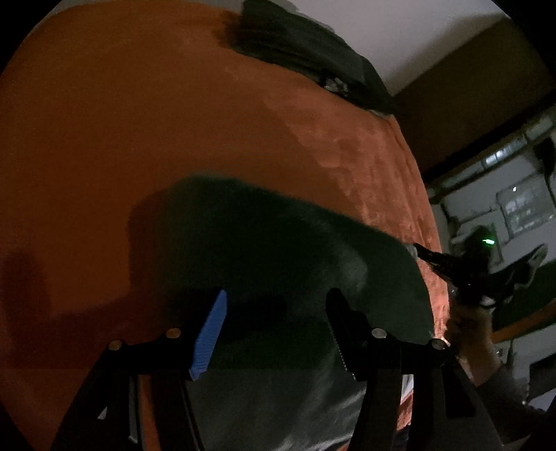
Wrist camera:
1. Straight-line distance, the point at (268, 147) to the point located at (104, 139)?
238 mm
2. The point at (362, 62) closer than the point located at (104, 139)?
No
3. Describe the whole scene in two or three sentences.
A dark green piece of fabric lies in a loose heap on an orange-brown surface, with the dark fingers of a gripper in front of it. Another dark item sits near the top edge. On the right, beyond the edge of the surface, a person's hand is visible near the cloth.
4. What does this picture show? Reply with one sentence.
It shows a gripper's view of dark green cloth on an orange-brown surface, with a person's hand off to the right.
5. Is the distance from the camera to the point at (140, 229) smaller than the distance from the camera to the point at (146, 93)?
Yes
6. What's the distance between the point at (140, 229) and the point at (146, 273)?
45 mm
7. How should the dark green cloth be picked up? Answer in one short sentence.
Pinch a fold or edge of the fabric firmly between the fingers and lift it slowly.
